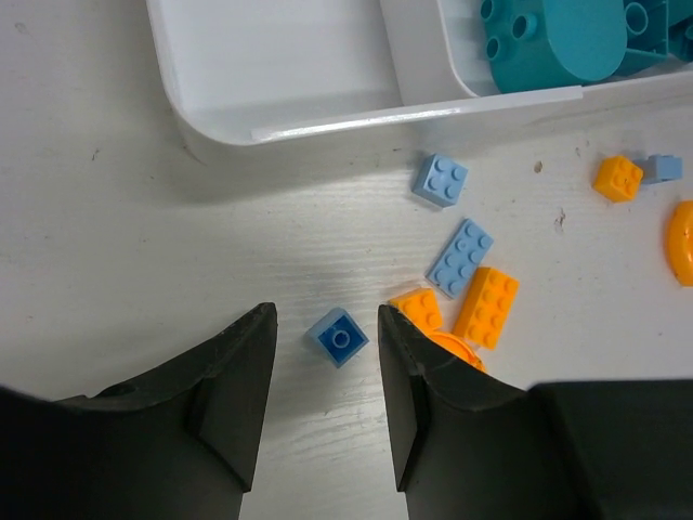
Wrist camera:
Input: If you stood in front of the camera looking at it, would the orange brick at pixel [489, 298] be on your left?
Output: Yes.
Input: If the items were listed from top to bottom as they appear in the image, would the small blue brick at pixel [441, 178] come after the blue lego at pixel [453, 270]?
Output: No.
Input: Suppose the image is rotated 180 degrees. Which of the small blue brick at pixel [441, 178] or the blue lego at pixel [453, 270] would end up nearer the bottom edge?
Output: The small blue brick.
